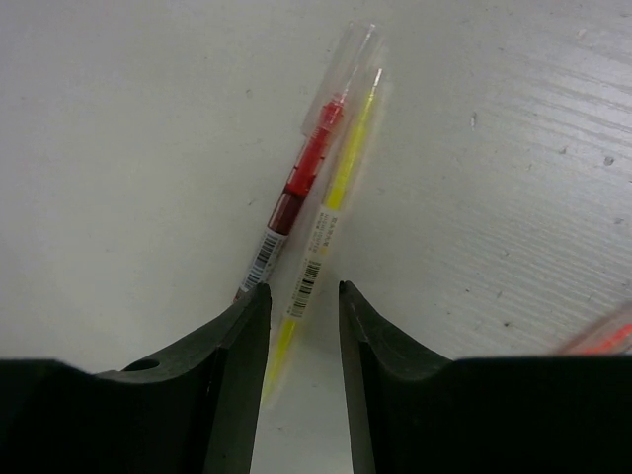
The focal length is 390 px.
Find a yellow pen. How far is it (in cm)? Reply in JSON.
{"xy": [323, 227], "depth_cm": 15.7}
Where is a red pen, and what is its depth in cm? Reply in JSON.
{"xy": [354, 54], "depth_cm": 14.5}
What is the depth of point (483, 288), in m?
0.139
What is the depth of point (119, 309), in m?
0.201
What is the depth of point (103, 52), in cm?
18.6
